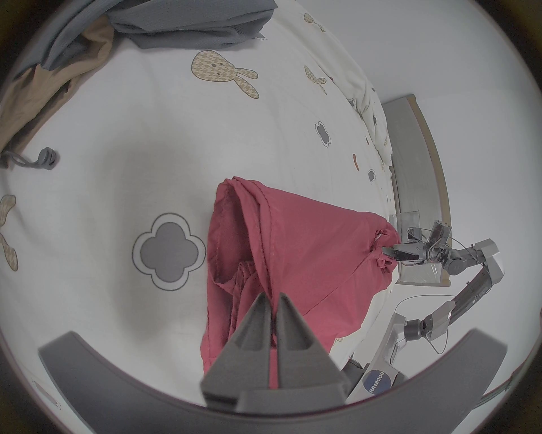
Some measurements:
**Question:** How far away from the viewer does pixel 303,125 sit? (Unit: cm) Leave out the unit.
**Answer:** 18.6

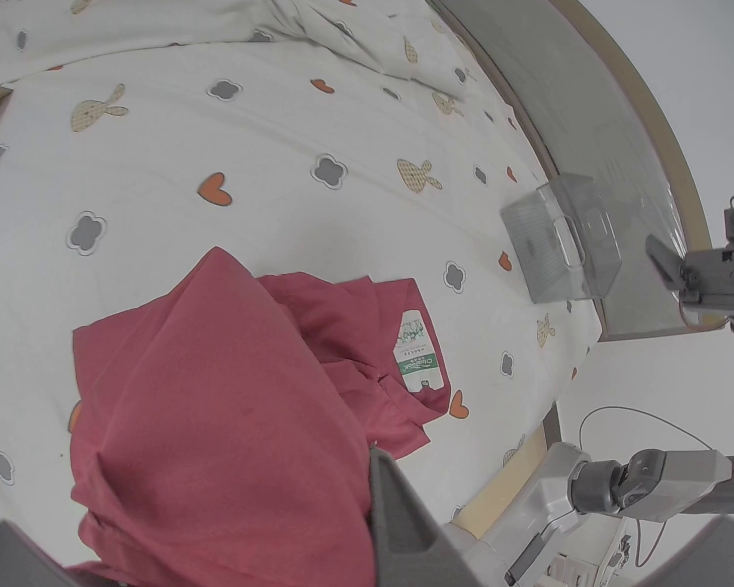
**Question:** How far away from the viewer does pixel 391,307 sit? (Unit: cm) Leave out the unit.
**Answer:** 28.3

